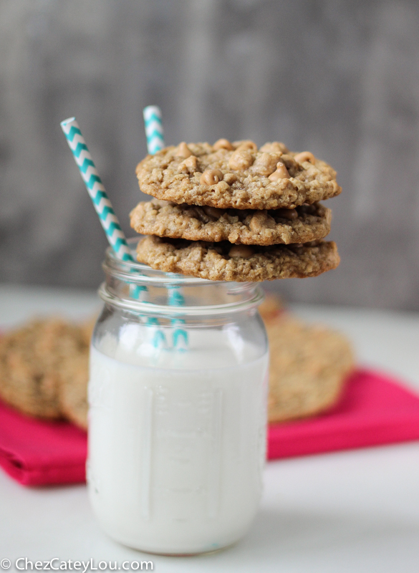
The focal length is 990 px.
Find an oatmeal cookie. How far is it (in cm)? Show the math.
Position in the image: (236, 175)
Endpoints: (136, 171), (335, 180)
Size in the image = √((335 - 136)² + (180 - 171)²) = 199 px
Physical size ≈ 8.2 cm
Distance from the camera = focal length · physical size / size in the image = 990 · 8.2 / 199 = 40.8 cm
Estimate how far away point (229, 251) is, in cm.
40.9
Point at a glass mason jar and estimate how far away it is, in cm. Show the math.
Position in the image: (175, 408)
Endpoints: (175, 275), (177, 552)
Size in the image = √((177 - 175)² + (552 - 275)²) = 277 px
Physical size ≈ 12.5 cm
Distance from the camera = focal length · physical size / size in the image = 990 · 12.5 / 277 = 44.7 cm
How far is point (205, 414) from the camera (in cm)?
43.9
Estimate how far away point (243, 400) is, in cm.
44.7
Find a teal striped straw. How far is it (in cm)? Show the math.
Position in the image: (153, 148)
Endpoints: (151, 105), (181, 348)
Size in the image = √((181 - 151)² + (348 - 105)²) = 245 px
Physical size ≈ 11.6 cm
Distance from the camera = focal length · physical size / size in the image = 990 · 11.6 / 245 = 46.9 cm
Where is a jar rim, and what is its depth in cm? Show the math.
Position in the image: (171, 281)
Endpoints: (105, 273), (260, 302)
Size in the image = √((260 - 105)² + (302 - 273)²) = 158 px
Physical size ≈ 7.1 cm
Distance from the camera = focal length · physical size / size in the image = 990 · 7.1 / 158 = 44.5 cm
